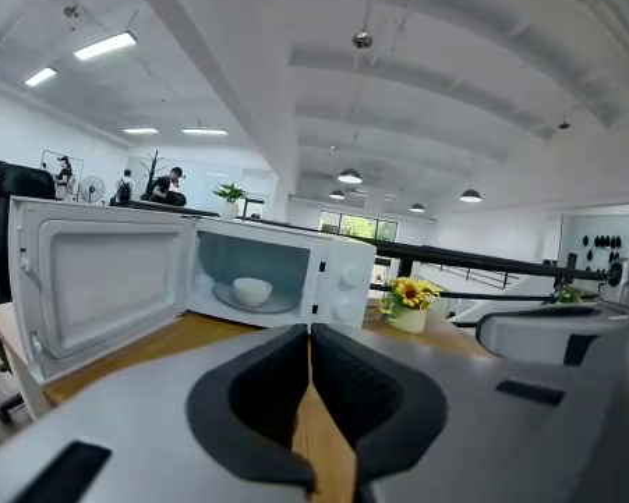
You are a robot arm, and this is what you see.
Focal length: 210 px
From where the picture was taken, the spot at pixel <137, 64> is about 2.0 m away.
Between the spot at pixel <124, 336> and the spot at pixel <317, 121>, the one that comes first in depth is the spot at pixel <124, 336>.
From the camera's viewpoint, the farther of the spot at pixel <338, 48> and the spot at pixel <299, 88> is the spot at pixel <299, 88>.
